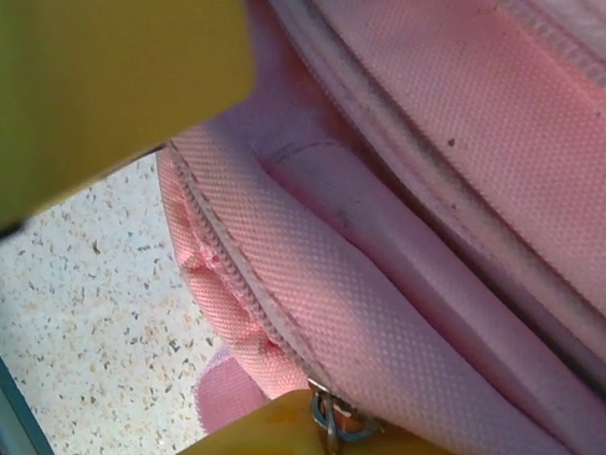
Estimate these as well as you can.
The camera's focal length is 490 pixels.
If you measured straight from the surface at (352, 41) to the surface at (237, 303) with a ruler, what would you get?
Approx. 5.9 centimeters.
Please tell me the depth of the surface at (416, 400) as seen from the camera.
Approx. 6.1 centimeters.
how much deeper in the frame is the surface at (237, 303) than the surface at (375, 257)
Approx. 3.4 centimeters.
Find the distance between the surface at (493, 353) and the camera.
Approx. 6.6 centimeters.
Depth reading at the surface at (237, 228)?
Approx. 7.5 centimeters.
How far from the camera would you say the surface at (352, 41) is?
Approx. 8.5 centimeters.
Give me the direct distance from the surface at (237, 228) to the surface at (416, 400).
Approx. 3.6 centimeters.
